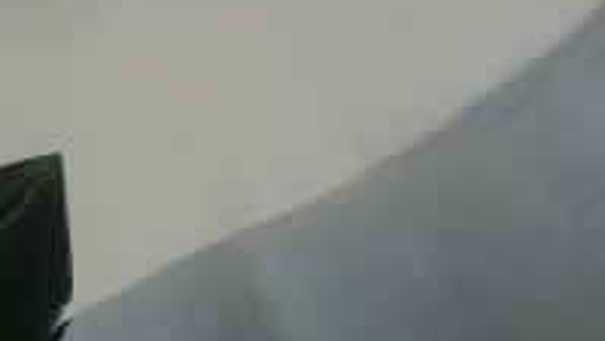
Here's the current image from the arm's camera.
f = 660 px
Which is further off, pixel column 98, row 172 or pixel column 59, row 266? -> pixel column 98, row 172
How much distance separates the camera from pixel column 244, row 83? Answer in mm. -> 255 millimetres
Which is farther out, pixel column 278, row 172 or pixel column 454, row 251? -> pixel column 278, row 172
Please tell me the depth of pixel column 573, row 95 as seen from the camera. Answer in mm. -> 208 millimetres
